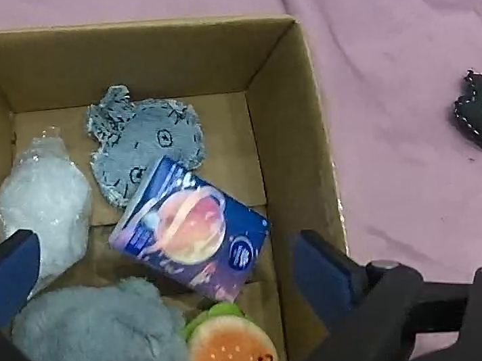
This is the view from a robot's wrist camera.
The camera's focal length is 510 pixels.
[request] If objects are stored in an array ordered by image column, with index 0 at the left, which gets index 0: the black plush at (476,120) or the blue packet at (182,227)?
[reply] The blue packet
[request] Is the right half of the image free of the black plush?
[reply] No
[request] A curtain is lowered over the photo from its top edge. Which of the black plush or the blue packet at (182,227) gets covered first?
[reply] The black plush
